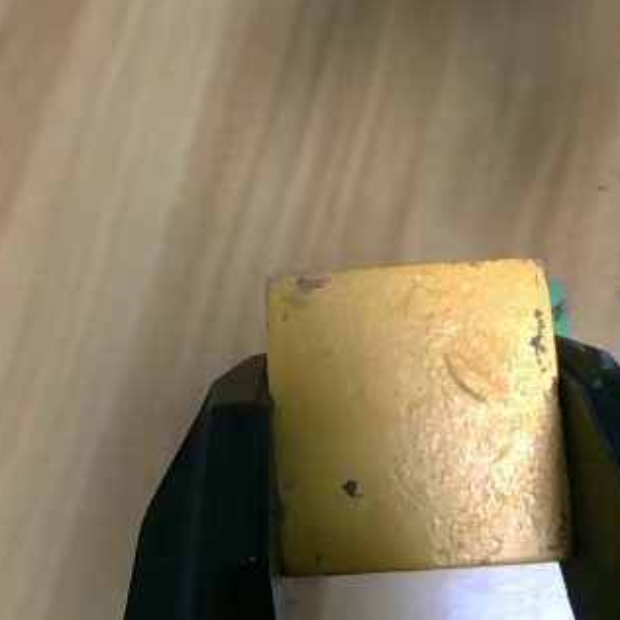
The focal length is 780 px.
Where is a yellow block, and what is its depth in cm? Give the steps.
Position in the image: (420, 456)
Edge pixels: (404, 268), (428, 567)
Apparent size = √((428 − 404)² + (567 − 268)²) = 300 px
Real size ≈ 4.1 cm
Distance from the camera = focal length × real size ÷ apparent size = 780 × 4.1 ÷ 300 = 10.7 cm
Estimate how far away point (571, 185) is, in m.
0.264
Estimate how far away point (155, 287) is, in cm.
26.6
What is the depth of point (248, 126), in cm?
27.8
